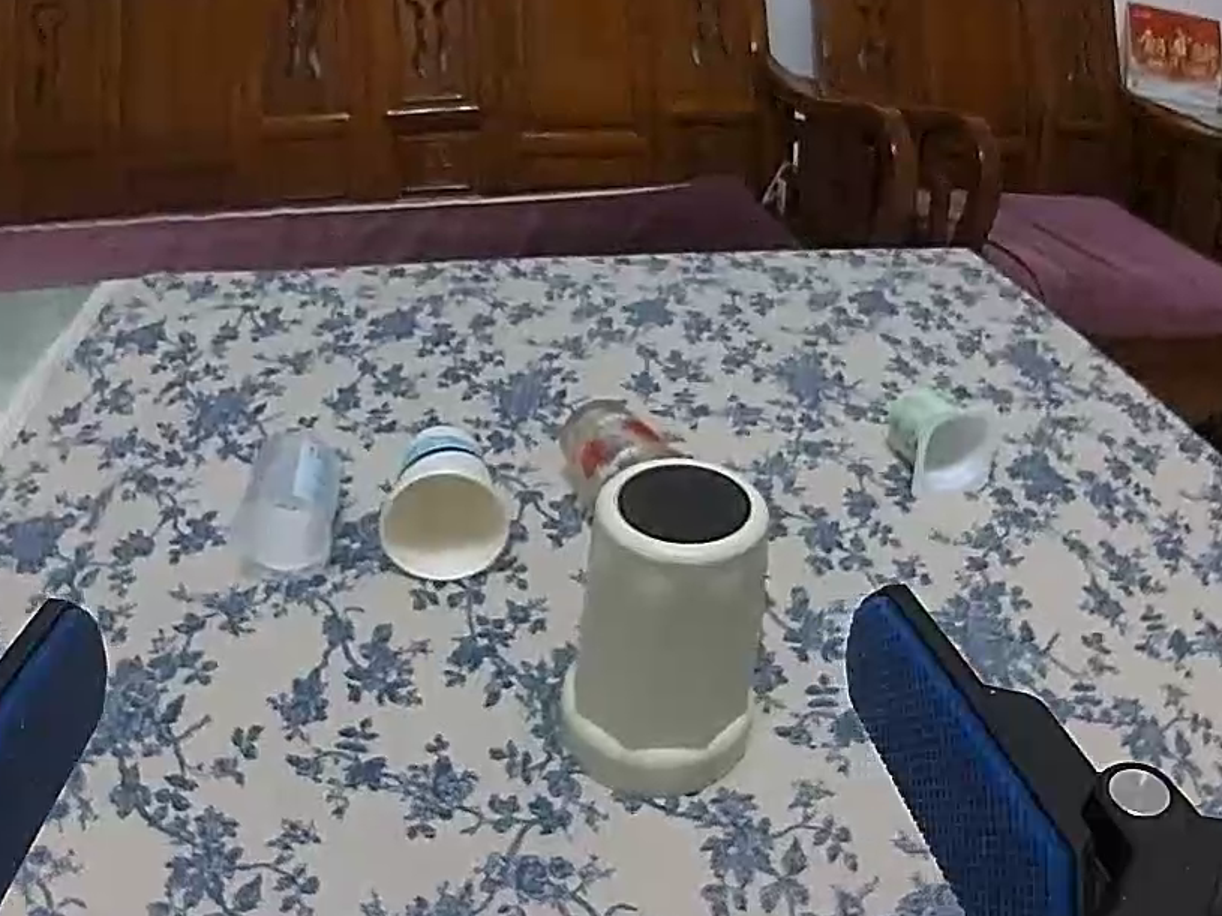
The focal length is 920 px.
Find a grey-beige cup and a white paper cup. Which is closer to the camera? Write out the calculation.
Grey-beige cup: at (666, 631), depth ≈ 33.8 cm
White paper cup: at (446, 504), depth ≈ 50.4 cm
Depths: 33.8 < 50.4
Closer: grey-beige cup
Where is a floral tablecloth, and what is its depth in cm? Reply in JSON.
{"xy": [423, 838], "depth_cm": 35.5}
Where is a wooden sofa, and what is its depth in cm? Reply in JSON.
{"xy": [393, 44], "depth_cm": 153.2}
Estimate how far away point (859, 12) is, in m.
1.523
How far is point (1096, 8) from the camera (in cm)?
148.4
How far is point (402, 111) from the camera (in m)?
1.551
